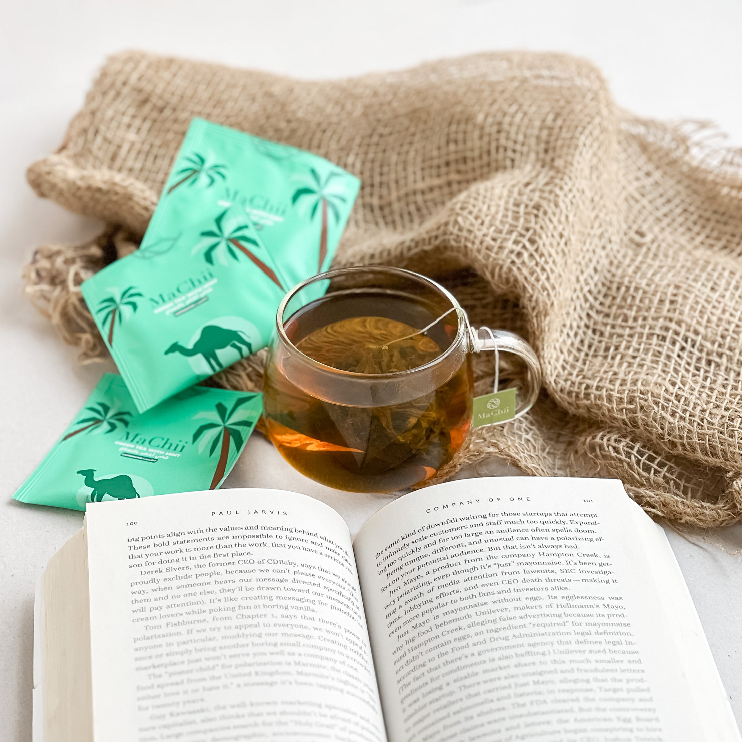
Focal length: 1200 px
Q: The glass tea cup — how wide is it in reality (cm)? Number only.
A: 11.7
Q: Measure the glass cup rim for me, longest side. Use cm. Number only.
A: 8.4
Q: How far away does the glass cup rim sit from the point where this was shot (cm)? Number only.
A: 55.2
